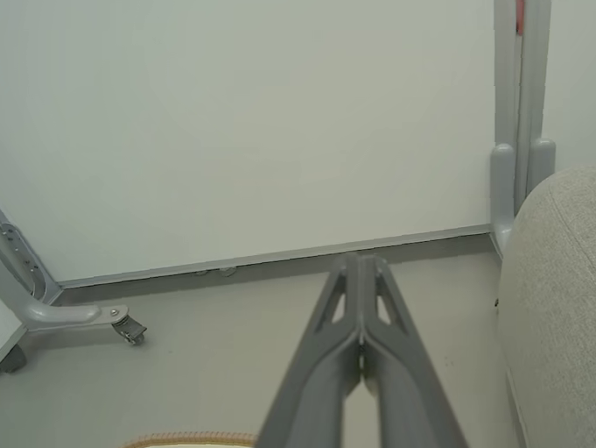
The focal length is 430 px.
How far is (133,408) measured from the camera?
2.416 ft

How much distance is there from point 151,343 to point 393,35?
0.70 meters

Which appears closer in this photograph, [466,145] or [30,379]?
[466,145]

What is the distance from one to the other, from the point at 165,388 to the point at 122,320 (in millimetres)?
167

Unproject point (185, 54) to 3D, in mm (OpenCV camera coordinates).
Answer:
(-174, -263, 694)

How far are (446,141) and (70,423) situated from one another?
0.80 metres

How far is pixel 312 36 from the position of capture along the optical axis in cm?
65.4

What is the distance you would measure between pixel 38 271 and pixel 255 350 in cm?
53.0

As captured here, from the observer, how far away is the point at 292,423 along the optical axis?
0.212 ft

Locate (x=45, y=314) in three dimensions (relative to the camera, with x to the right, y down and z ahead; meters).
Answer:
(-0.478, 0.173, 0.860)

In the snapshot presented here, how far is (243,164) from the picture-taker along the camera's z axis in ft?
2.56

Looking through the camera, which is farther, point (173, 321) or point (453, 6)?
point (173, 321)

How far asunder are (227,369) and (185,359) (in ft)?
0.32

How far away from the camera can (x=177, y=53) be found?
0.70 meters

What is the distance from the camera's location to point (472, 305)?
0.71 m

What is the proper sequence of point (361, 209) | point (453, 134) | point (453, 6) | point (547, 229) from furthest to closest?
point (361, 209), point (453, 134), point (453, 6), point (547, 229)

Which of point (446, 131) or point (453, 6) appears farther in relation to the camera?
point (446, 131)

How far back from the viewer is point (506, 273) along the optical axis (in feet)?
1.48

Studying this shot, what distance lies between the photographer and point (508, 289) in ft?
1.44

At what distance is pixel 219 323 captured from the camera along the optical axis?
858 mm

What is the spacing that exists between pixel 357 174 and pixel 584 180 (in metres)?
0.42

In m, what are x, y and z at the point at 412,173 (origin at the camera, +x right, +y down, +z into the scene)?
(0.204, -0.089, 0.745)

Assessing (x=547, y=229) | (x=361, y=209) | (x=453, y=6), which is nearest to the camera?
(x=547, y=229)
